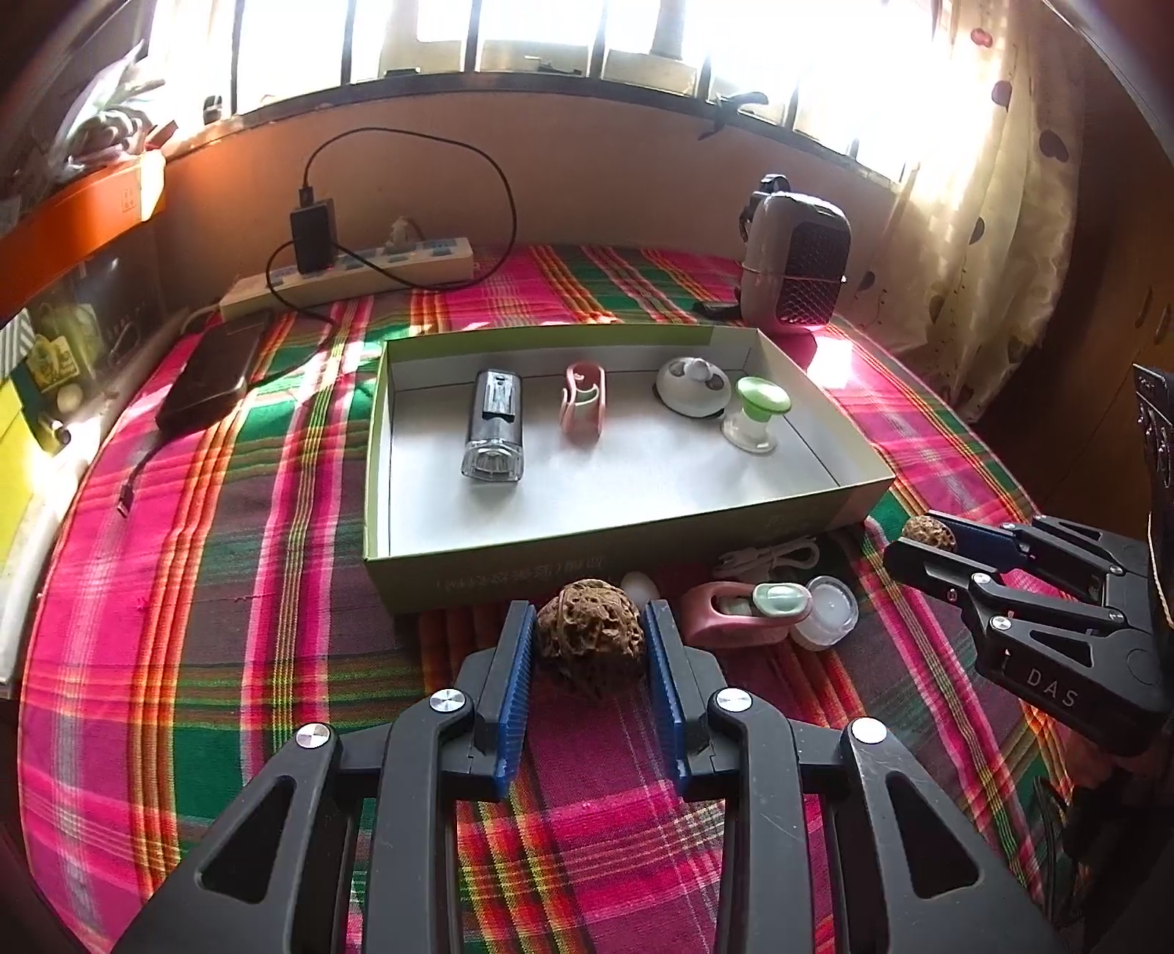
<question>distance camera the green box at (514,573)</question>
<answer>15.1 centimetres.</answer>
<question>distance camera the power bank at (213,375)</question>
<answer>22.8 centimetres.</answer>
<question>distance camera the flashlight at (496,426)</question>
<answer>19.6 centimetres.</answer>
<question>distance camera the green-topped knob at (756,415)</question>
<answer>23.4 centimetres.</answer>
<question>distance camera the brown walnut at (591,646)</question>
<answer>10.4 centimetres.</answer>
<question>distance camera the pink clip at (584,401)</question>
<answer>23.6 centimetres.</answer>
